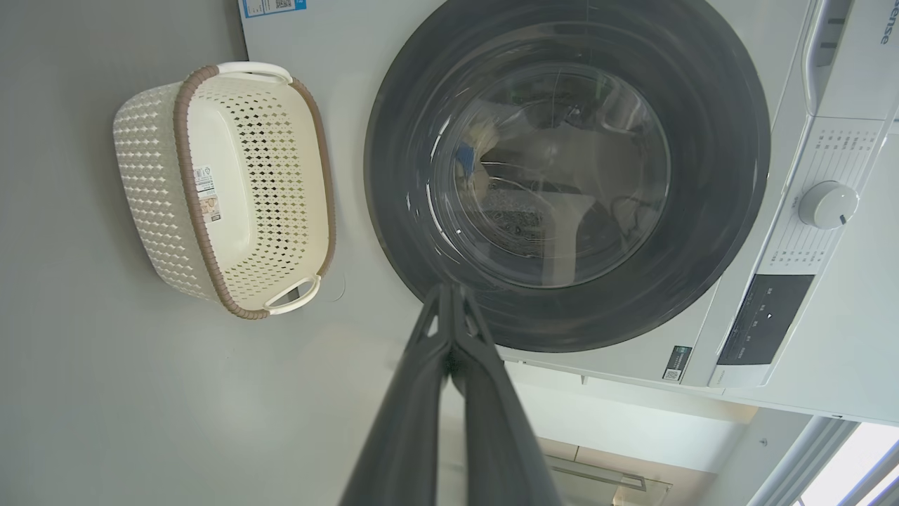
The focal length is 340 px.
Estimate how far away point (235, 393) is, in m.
0.58
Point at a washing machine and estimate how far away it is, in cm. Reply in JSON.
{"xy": [604, 153], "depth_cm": 44.6}
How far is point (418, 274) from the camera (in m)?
0.51
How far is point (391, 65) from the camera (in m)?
0.41
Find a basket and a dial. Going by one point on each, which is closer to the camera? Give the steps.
Basket: pixel (220, 132), depth ≈ 49.3 cm
Dial: pixel (829, 204), depth ≈ 37.0 cm
Comparison: 37.0 < 49.3
Closer to the camera: dial
